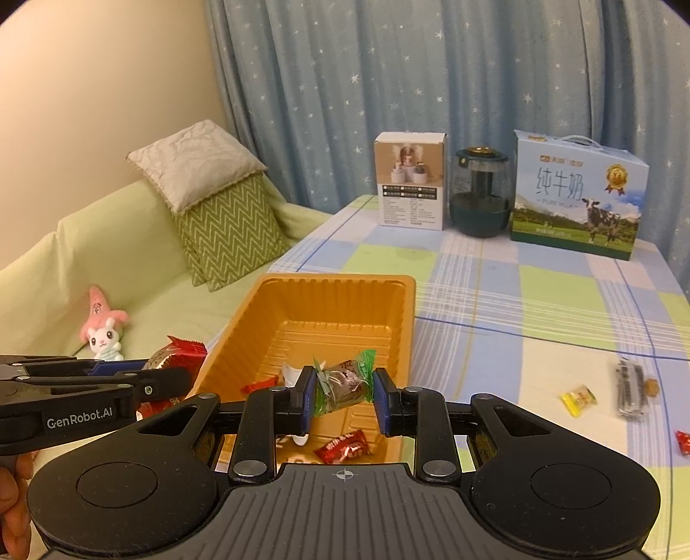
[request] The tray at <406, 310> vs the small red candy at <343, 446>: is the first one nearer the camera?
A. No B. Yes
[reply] A
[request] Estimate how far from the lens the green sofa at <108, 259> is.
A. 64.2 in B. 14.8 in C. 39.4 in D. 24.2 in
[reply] C
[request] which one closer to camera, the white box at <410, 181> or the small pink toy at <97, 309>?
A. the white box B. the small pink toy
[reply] A
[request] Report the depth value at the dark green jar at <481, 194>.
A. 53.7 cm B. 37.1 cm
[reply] A
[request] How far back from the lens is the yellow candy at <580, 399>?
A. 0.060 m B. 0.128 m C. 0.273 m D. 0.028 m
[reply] C
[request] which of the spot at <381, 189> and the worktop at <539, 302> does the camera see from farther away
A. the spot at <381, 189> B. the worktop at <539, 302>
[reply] A
